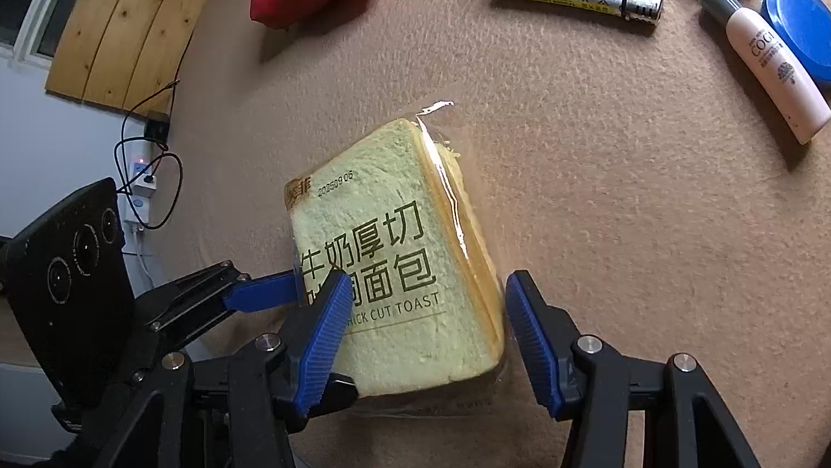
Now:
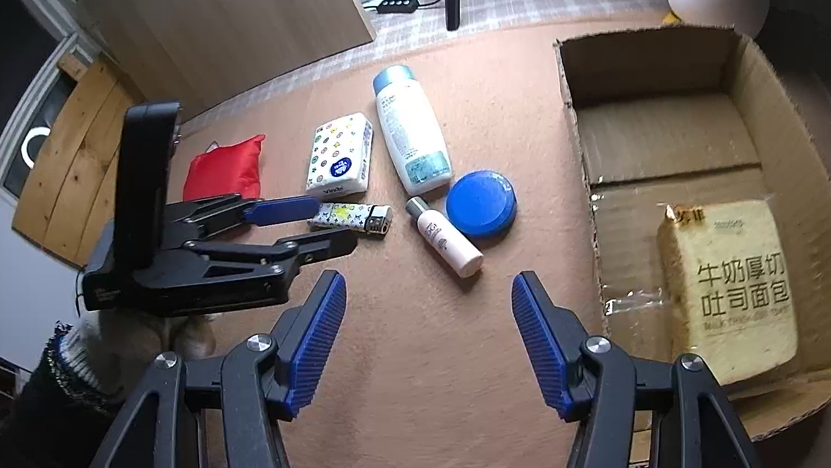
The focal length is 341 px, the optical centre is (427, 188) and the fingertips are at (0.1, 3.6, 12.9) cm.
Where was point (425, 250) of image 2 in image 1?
[732, 74]
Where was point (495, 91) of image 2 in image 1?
out of view
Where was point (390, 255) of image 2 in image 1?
[669, 65]
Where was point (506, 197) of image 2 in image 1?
out of view
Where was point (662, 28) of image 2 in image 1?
out of view
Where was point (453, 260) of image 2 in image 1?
[803, 107]
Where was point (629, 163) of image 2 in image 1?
out of view
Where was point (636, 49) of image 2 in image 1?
out of view
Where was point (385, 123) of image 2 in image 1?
out of view
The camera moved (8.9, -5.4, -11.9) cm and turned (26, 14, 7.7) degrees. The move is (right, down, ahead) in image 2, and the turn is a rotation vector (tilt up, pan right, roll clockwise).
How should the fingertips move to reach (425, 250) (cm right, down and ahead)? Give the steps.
Same point in image 1: (732, 74)
Lens distortion: too large to triangulate
Depth ≈ 24.3 cm
Right of the camera = (x - centre x) · depth / focal length = (425 - 427) · 24.3 / 341 = -0.1 cm
Down from the camera = (y - centre y) · depth / focal length = (250 - 188) · 24.3 / 341 = 4.4 cm
From the fingertips = (right, down, depth) - fingertips = (-0.1, 4.4, 24.3) - (0.1, 3.6, 12.9) = (-0.2, 0.8, 11.4) cm
Between the fingers? no
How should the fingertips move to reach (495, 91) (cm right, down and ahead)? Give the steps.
Same point in image 1: out of view, so can't triangulate
Depth ≈ 29.1 cm
Right of the camera ≈ 6.1 cm
Down from the camera ≈ -8.7 cm
From the fingertips = (right, down, depth) - fingertips = (6.1, -8.7, 29.1) - (0.1, 3.6, 12.9) = (6.0, -12.3, 16.2) cm
Between the fingers? no
